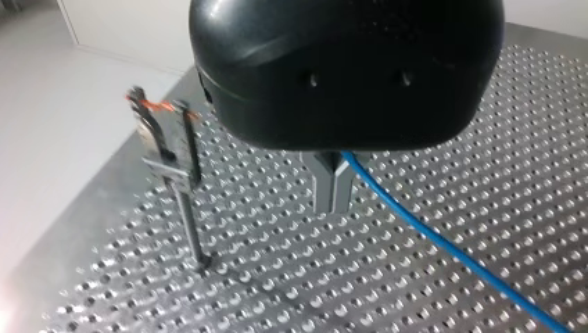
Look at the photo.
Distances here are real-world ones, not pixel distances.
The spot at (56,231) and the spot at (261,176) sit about seven inches from each other.
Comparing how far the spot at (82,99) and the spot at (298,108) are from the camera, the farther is the spot at (82,99).
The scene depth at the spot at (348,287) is thirteen inches.
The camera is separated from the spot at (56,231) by fourteen inches.
